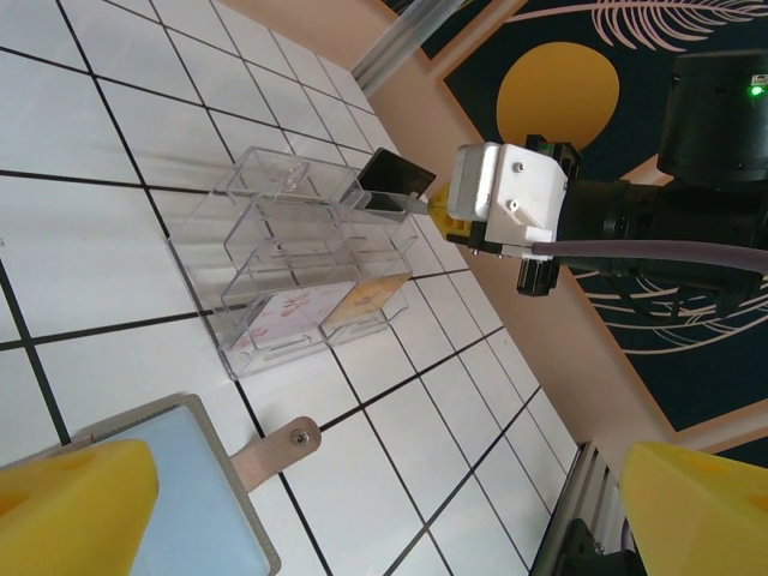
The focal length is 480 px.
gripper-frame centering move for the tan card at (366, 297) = Left: 1.5 cm and down: 10.6 cm.
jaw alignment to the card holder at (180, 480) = Left: 9.8 cm and down: 10.8 cm.
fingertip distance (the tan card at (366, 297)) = 29.8 cm.
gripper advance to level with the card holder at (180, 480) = 9.1 cm.
